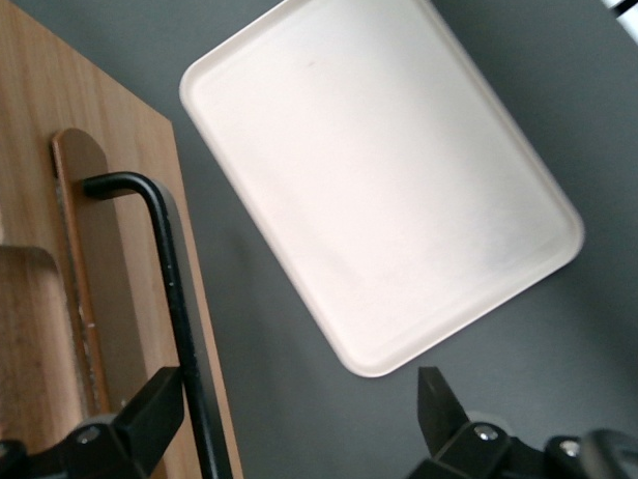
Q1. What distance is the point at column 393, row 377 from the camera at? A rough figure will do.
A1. 41 centimeters

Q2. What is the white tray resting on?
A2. A plain grey surface

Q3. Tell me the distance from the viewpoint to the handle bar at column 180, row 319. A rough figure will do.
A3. 15 centimeters

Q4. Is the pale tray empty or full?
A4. The tray is empty.

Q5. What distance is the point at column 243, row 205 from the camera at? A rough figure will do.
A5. 43 centimeters

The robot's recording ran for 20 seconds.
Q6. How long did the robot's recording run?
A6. The recording ran for 20 seconds.

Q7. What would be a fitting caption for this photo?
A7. A white tray lies on a grey surface beside a wooden object with a black handle.

